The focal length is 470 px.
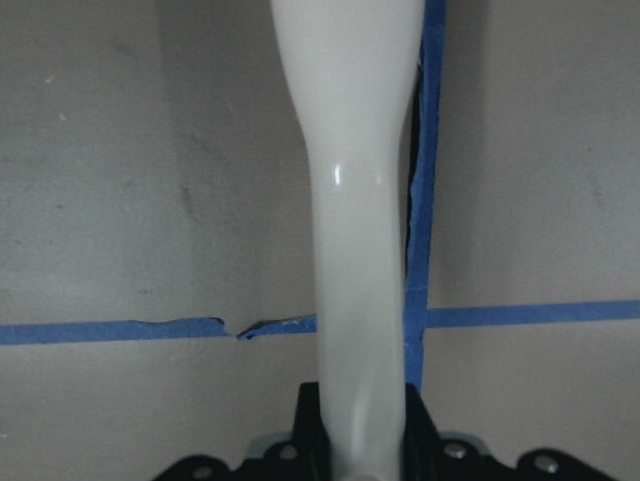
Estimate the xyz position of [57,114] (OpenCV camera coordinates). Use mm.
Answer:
(-96, -46, 172)

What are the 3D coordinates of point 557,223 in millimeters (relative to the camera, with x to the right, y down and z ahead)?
(97, -7, 193)

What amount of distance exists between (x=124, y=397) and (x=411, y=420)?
14.9cm

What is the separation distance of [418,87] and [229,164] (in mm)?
76

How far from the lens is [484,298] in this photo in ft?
0.67

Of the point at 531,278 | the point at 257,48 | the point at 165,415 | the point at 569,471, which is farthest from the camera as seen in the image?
the point at 165,415

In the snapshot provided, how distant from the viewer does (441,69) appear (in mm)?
169

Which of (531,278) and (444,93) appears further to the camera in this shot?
(531,278)

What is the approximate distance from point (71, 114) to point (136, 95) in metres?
0.03

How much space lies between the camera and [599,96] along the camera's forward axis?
174mm

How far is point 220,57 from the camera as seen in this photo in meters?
0.17

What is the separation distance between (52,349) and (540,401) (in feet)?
0.75

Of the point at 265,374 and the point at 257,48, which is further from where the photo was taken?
the point at 265,374

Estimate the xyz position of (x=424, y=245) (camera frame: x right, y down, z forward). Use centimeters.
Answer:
(4.3, 0.2, 19.5)

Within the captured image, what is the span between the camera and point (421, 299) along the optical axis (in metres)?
0.20

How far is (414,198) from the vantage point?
0.614 feet

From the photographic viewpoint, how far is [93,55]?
0.542 ft

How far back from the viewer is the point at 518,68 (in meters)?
0.17

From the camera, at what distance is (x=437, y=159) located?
0.18 m

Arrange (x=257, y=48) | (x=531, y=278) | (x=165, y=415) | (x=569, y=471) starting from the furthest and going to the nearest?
(x=165, y=415)
(x=531, y=278)
(x=257, y=48)
(x=569, y=471)

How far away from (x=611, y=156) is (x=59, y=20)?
208mm

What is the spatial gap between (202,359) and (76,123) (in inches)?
4.37

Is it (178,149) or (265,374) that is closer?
(178,149)
